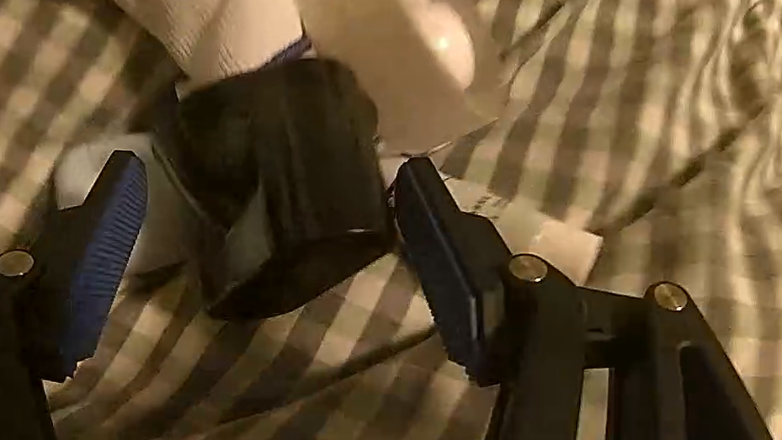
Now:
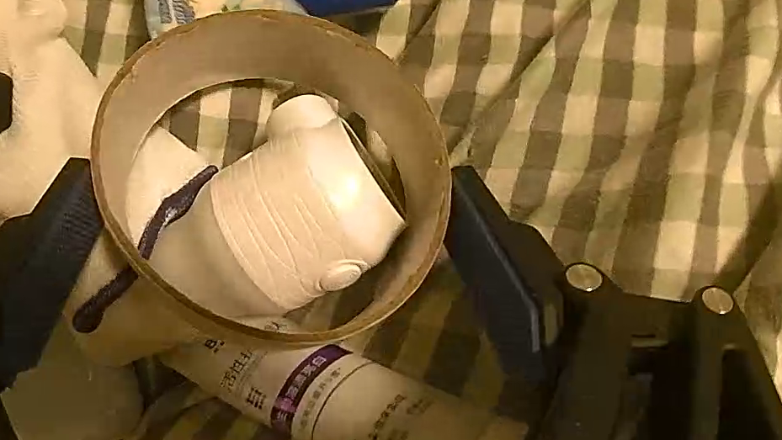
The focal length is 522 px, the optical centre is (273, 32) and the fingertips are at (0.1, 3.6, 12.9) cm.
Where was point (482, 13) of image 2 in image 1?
out of view
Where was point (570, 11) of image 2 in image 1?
out of view
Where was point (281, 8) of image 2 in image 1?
out of view
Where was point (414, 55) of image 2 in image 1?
out of view
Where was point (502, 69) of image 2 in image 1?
[532, 13]
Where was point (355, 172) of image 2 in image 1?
[452, 35]
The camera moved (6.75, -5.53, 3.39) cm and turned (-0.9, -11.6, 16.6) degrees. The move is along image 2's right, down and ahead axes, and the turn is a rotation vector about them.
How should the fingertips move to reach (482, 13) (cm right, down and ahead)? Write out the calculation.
In image 1: out of view, so can't triangulate
Depth ~ 13.3 cm
Right of the camera ~ 5.7 cm
Down from the camera ~ -0.5 cm
Offset = (right, down, depth) - fingertips = (5.7, -0.5, 13.3) - (0.1, 3.6, 12.9) = (5.6, -4.1, 0.4) cm
Between the fingers? no
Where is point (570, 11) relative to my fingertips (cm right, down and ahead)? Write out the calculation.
In image 1: out of view, so can't triangulate
Depth ~ 12.3 cm
Right of the camera ~ 7.9 cm
Down from the camera ~ -0.6 cm
Offset = (right, down, depth) - fingertips = (7.9, -0.6, 12.3) - (0.1, 3.6, 12.9) = (7.8, -4.2, -0.6) cm
Between the fingers? no
